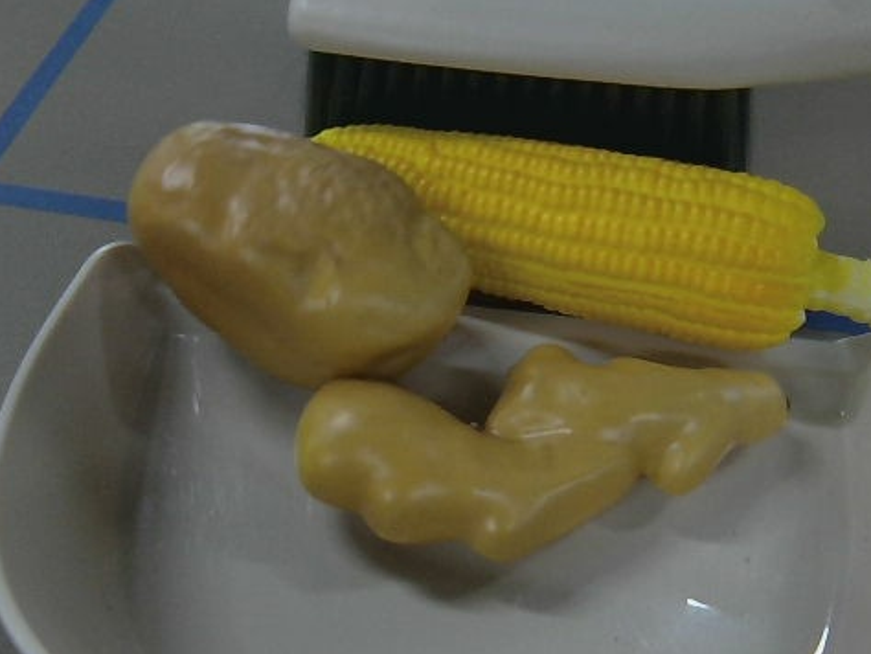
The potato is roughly 5.8 centimetres across.
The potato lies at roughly 20.2 centimetres from the camera.
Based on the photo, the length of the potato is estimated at 8.3 centimetres.
